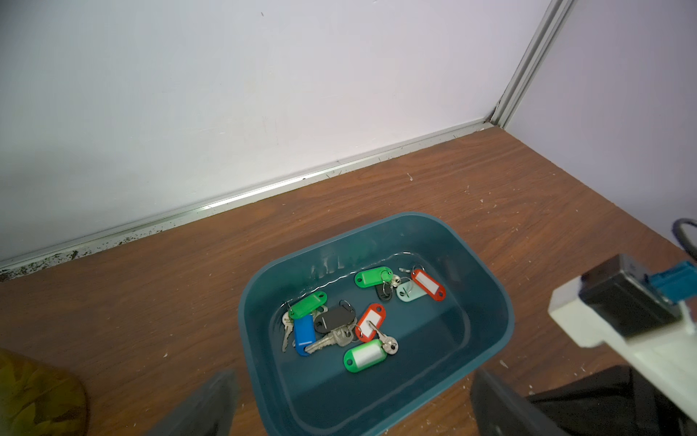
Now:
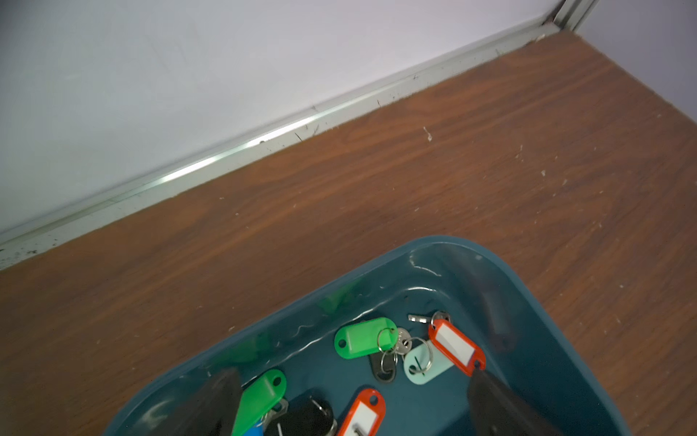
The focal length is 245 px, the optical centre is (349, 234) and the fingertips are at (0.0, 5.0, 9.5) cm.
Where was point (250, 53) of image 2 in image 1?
[308, 128]
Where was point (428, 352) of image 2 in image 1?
[411, 286]
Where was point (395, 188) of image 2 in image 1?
[390, 204]
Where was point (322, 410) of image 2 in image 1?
[349, 310]
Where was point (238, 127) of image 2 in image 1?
[292, 168]
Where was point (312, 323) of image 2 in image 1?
[342, 265]
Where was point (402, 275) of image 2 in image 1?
[395, 243]
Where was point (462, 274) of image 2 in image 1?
[429, 240]
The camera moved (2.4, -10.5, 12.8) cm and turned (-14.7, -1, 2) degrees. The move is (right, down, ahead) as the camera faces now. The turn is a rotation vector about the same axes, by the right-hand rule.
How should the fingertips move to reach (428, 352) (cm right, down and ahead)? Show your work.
Match in image 1: (411, 286)
Lens distortion: small
With the camera's turn undone = (411, 286) rotated by (14.7, 1, -2) degrees = (415, 220)
Shift in y = 220 - 352 = -132 px
Pixels from centre = 220 - 234 = -14 px
Depth = (focal length * move down - pixels from centre * move ahead) / shift = (245 * (-10.5) - (-14) * 12.8) / (-132) = (-2572.5 - (-179.2)) / (-132) = -2393.3 / (-132) = 18.1 cm
Right of the camera: about 5.9 cm
Down from the camera: about 8.1 cm
Offset = (right, down, depth) - fingertips = (5.9, 8.1, 18.1) - (0.0, 5.0, 9.5) = (5.9, 3.1, 8.6) cm
Between the fingers? no
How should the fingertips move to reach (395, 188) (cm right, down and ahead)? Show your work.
Match in image 1: (390, 204)
Lens distortion: small
With the camera's turn undone = (390, 204) rotated by (14.7, 1, -2) degrees = (395, 135)
Shift in y = 135 - 188 = -53 px
Pixels from centre = 135 - 234 = -99 px
Depth = (focal length * move down - pixels from centre * move ahead) / shift = (245 * (-10.5) - (-99) * 12.8) / (-53) = (-2572.5 - (-1267.2)) / (-53) = -1305.3 / (-53) = 24.6 cm
Right of the camera: about 4.6 cm
Down from the camera: about -4.3 cm
Offset = (right, down, depth) - fingertips = (4.6, -4.3, 24.6) - (0.0, 5.0, 9.5) = (4.6, -9.3, 15.1) cm
Between the fingers? no
